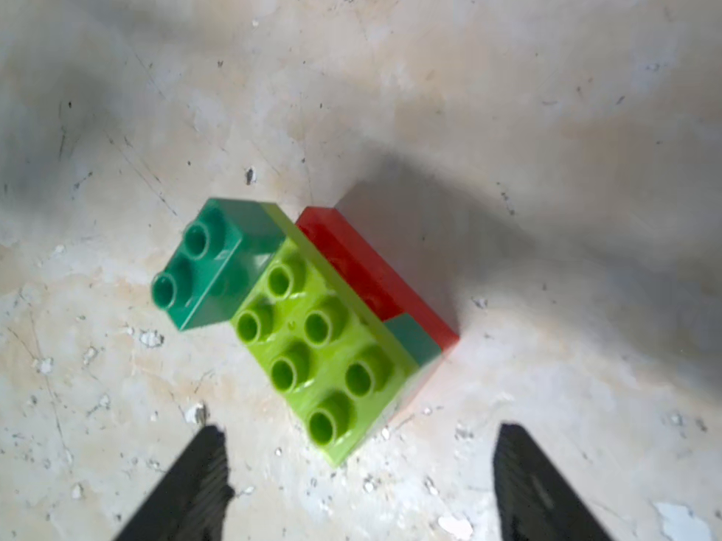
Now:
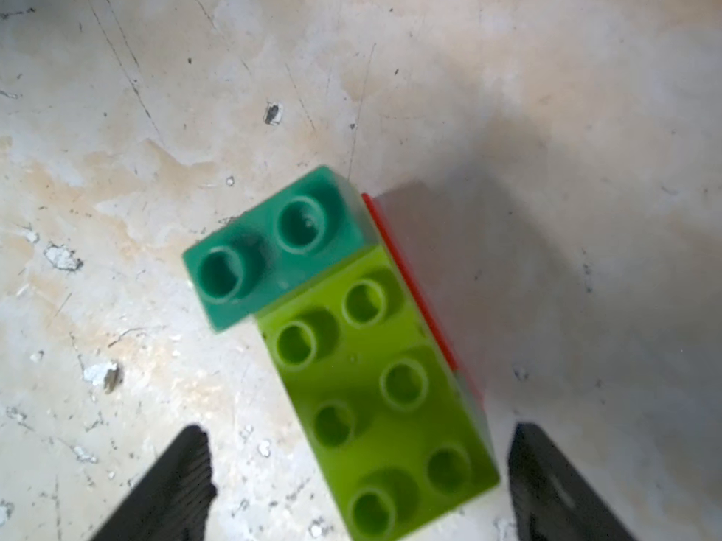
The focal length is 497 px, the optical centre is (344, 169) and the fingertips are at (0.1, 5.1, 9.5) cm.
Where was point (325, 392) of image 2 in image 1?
[275, 354]
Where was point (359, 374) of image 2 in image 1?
[291, 333]
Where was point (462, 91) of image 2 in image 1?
[370, 98]
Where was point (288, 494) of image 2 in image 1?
[341, 464]
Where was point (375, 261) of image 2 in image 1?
[286, 249]
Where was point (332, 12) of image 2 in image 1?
[267, 83]
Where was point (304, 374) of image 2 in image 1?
[258, 345]
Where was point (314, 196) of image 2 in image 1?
[204, 219]
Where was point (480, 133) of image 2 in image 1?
[392, 123]
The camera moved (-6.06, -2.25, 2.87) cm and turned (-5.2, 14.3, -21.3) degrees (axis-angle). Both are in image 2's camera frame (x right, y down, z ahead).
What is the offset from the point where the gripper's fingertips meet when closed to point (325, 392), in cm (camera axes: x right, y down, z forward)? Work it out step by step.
In image 1: (275, 354)
Lens distortion: small
Corrected for the turn = (275, 354) rotated by (5.2, -14.3, 21.3) degrees = (88, 255)
Disparity in x = 88 - 325 = -237 px
Pixels from centre = 88 - 344 = -256 px
Depth = (focal length · move right - pixels from centre · move ahead) / disparity = (497 · (-6.06) - (-256) · 2.87) / (-237) = (-3011.82 - (-734.72)) / (-237) = -2277.1 / (-237) = 9.6 cm
Right of the camera ≈ -0.4 cm
Down from the camera ≈ 4.1 cm
Offset = (right, down, depth) - fingertips = (-0.4, 4.1, 9.6) - (0.1, 5.1, 9.5) = (-0.5, -1.0, 0.1) cm
Would closing now pinch that exact spot? maybe
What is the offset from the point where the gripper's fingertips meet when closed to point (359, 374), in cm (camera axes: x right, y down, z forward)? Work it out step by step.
In image 1: (291, 333)
Lens distortion: small
Corrected for the turn = (291, 333) rotated by (5.2, -14.3, 21.3) degrees = (113, 240)
Disparity in x = 113 - 359 = -246 px
Pixels from centre = 113 - 344 = -231 px
Depth = (focal length · move right - pixels from centre · move ahead) / disparity = (497 · (-6.06) - (-231) · 2.87) / (-246) = (-3011.82 - (-662.97)) / (-246) = -2348.85 / (-246) = 9.5 cm
Right of the camera ≈ 0.3 cm
Down from the camera ≈ 3.7 cm
Offset = (right, down, depth) - fingertips = (0.3, 3.7, 9.5) - (0.1, 5.1, 9.5) = (0.2, -1.4, 0.0) cm
Would closing now pinch that exact spot? maybe
